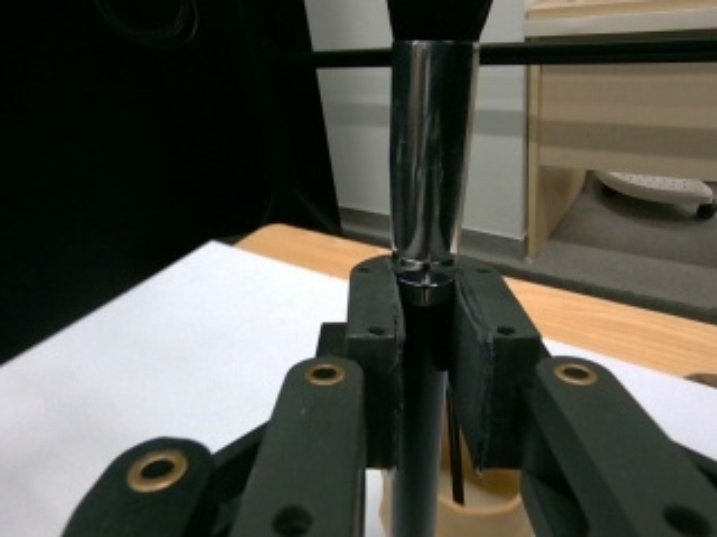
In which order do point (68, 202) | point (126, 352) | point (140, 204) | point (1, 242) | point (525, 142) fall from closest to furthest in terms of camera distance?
1. point (126, 352)
2. point (1, 242)
3. point (68, 202)
4. point (140, 204)
5. point (525, 142)

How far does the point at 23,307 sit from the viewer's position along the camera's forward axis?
3.377ft

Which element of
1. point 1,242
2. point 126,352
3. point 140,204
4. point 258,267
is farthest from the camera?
point 140,204

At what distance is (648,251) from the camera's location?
1.518 metres

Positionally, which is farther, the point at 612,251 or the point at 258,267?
the point at 612,251

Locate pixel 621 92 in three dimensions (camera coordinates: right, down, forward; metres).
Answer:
(0.667, -0.445, 1.198)

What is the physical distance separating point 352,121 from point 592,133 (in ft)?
2.558

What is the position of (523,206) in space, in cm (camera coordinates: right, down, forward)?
(51.2, -19.1, 148.9)

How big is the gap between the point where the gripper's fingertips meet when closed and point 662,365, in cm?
34.4

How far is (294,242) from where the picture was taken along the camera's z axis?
2.076 ft

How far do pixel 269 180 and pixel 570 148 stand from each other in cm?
89.5

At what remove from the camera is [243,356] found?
1.405 ft

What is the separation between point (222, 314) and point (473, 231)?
127.1 cm

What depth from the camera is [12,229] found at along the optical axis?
985 mm

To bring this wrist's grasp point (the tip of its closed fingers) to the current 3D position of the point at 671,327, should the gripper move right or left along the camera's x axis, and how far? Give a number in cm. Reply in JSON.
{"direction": "right", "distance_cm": 25.0}

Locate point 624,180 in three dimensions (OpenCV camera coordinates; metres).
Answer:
(0.947, -0.315, 1.689)

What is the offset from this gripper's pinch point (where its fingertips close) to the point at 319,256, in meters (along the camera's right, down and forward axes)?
(-0.060, -0.021, 0.481)

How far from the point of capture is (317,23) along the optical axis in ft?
4.943

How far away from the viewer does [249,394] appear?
15.29 inches

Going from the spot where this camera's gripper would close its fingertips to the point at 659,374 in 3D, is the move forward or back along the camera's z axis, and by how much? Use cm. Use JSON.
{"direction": "forward", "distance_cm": 22.1}

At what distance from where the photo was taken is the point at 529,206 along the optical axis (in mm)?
1481

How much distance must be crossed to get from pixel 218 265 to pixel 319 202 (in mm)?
1125

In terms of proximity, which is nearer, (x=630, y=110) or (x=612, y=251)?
(x=630, y=110)

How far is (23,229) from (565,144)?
1.336 metres

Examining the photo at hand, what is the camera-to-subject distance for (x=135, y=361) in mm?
446

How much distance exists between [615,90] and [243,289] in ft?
3.728

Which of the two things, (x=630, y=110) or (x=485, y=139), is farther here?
(x=485, y=139)
